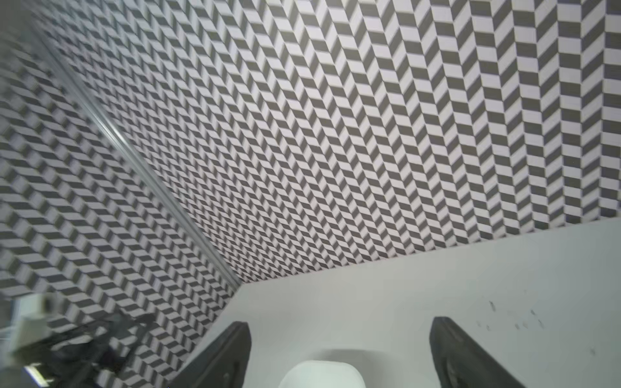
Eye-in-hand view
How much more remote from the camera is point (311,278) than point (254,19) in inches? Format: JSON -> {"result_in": 9.8}
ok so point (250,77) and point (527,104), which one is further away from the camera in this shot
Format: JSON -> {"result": "point (250,77)"}
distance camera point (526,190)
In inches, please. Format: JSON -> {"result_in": 16.5}
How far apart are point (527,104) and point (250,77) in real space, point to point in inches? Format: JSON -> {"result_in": 20.0}
